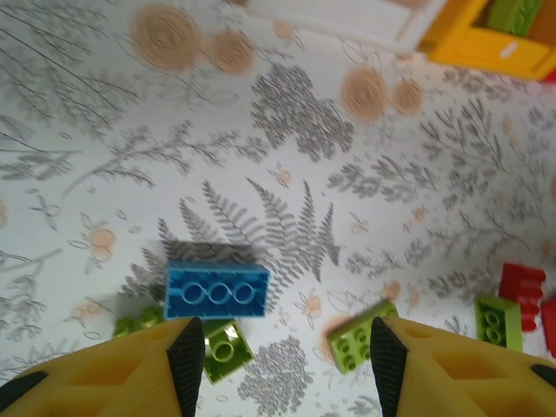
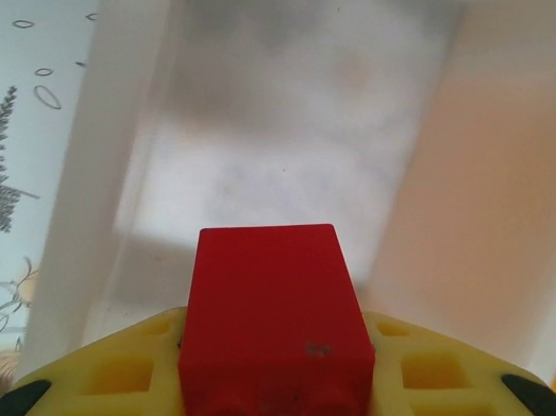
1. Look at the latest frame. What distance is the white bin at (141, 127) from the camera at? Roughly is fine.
About 14 cm
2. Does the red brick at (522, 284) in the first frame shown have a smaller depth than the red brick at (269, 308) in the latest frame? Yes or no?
No
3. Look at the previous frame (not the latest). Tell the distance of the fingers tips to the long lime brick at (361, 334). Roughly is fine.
About 19 cm
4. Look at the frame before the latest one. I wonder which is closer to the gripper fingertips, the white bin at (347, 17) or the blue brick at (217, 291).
The blue brick
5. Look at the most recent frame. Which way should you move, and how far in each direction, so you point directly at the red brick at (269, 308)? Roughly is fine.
Left by 0 cm and up by 2 cm
